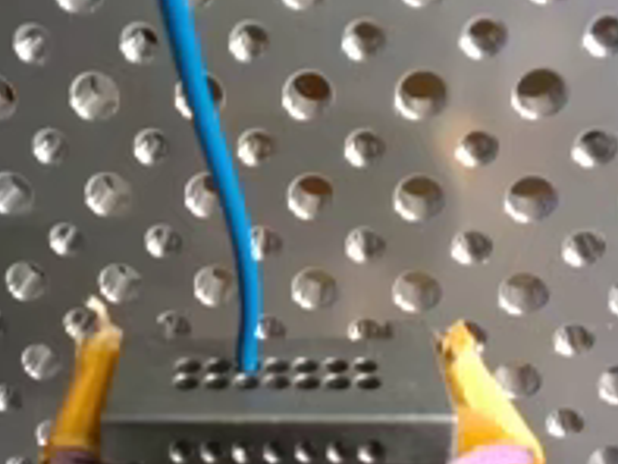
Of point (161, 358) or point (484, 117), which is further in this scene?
point (484, 117)

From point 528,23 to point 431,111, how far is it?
0.022 meters

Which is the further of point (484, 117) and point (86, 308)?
point (86, 308)

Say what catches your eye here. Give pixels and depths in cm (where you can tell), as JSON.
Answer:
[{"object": "blue cable", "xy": [199, 67]}, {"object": "connector", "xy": [283, 421], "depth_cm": 10.9}]

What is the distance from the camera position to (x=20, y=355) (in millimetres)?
203

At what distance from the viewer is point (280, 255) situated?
0.185 m

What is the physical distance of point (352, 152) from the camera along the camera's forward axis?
176mm

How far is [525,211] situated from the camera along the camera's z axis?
0.179 metres

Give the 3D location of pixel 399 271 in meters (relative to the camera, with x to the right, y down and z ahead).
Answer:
(0.018, 0.008, 0.185)

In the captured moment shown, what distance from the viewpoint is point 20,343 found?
201mm

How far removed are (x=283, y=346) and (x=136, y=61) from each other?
72 mm

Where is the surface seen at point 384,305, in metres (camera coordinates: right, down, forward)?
(0.015, 0.015, 0.188)

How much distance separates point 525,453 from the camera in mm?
117

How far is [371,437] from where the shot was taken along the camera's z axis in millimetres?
110

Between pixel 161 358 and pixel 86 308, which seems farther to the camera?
pixel 86 308

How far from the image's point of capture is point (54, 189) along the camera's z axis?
183mm

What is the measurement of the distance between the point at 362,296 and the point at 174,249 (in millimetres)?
39

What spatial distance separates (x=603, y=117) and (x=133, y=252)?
92mm
